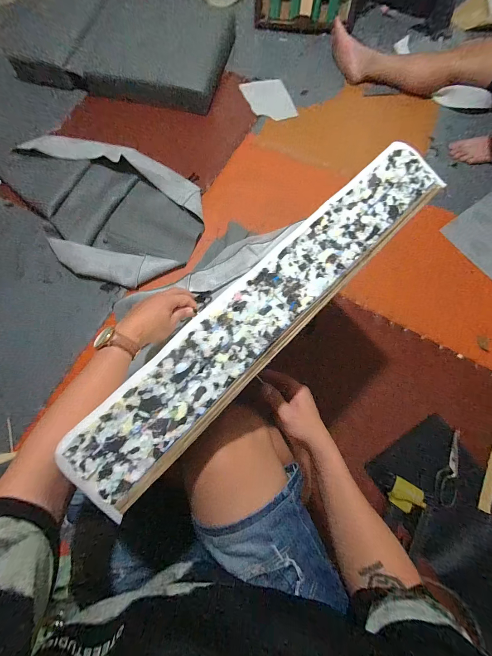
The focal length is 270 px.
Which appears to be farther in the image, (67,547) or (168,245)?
(168,245)

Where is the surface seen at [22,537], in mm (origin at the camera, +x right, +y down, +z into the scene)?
(-206, 193, 250)

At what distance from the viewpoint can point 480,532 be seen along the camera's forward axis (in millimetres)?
732

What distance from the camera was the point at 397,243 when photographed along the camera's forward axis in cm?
96.5

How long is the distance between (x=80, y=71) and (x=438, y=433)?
6.103 ft

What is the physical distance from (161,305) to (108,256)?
502mm

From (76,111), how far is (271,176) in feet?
2.917

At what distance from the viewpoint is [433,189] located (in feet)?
1.342

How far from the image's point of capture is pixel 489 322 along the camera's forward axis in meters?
0.858

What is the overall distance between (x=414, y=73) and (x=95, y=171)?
1.285 m

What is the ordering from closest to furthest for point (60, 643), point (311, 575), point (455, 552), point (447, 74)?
point (60, 643), point (311, 575), point (455, 552), point (447, 74)

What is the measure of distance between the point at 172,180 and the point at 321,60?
0.926 metres

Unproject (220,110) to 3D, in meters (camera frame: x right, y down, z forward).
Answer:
(-0.105, -0.892, 1.111)

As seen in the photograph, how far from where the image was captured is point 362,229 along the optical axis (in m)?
0.385

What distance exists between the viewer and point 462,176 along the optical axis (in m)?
1.007

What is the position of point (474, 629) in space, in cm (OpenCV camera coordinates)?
(54.8, 72.3, 64.9)

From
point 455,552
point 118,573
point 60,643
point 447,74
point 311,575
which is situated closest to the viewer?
point 60,643

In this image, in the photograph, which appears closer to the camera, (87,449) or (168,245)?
(87,449)

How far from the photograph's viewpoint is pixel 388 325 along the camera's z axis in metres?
0.867

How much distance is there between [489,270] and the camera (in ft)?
3.015

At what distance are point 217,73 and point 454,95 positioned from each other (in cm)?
95.5

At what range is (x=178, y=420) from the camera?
1.019 ft

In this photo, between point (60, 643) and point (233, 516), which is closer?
point (60, 643)
